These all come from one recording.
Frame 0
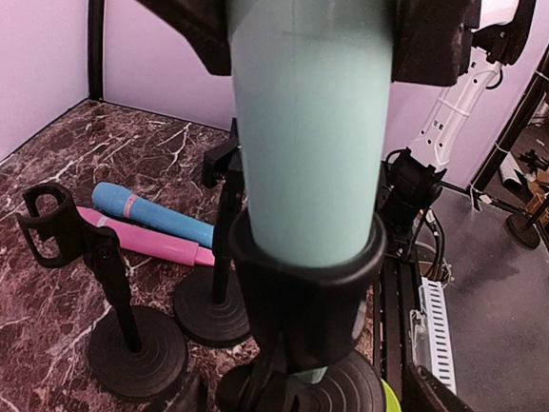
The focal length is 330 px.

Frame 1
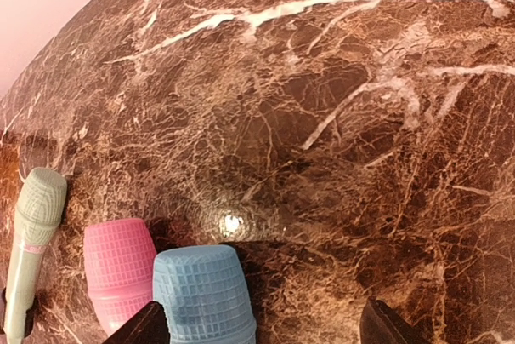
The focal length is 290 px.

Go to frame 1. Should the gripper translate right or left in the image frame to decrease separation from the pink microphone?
Left.

